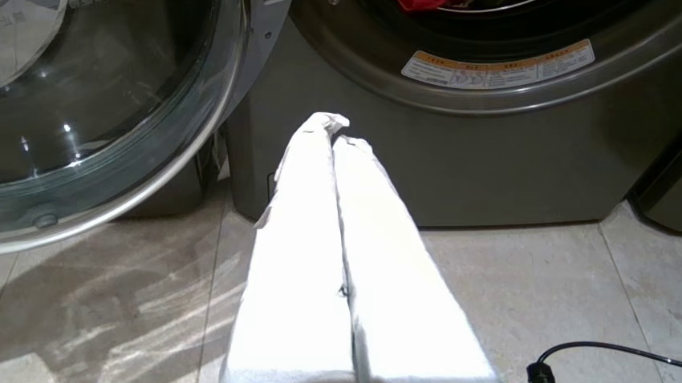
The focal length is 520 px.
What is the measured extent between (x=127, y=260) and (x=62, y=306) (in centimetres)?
11.6

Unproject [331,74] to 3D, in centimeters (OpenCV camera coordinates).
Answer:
(-1.2, -14.1, 63.2)

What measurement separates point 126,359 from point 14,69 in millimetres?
477

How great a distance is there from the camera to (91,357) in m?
0.728

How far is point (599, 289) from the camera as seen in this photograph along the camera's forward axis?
87.2 centimetres

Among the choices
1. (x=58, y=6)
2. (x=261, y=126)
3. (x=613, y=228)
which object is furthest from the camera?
(x=613, y=228)

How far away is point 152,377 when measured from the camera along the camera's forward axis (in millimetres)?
720

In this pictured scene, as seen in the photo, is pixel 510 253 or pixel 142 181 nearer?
pixel 142 181

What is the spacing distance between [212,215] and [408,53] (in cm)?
43.6

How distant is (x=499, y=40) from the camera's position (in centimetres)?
67.0

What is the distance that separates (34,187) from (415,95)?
0.450 metres

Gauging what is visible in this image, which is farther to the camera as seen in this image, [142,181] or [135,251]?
[135,251]

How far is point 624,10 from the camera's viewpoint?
2.105 ft

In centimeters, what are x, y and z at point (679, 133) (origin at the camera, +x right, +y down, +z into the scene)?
(47.0, -8.3, 78.6)

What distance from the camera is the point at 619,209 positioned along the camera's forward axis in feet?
3.210

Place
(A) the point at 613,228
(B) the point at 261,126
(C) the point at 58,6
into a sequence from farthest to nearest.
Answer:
(A) the point at 613,228 → (B) the point at 261,126 → (C) the point at 58,6

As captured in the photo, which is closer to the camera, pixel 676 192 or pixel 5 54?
pixel 5 54

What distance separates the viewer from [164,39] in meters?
0.449

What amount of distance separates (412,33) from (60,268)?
2.108 ft

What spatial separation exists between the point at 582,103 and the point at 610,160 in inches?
5.80

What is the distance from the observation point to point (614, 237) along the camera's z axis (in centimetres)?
93.9

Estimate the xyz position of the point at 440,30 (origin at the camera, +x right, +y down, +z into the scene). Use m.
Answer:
(0.123, -0.203, 0.670)

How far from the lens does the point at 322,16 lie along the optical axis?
598 mm
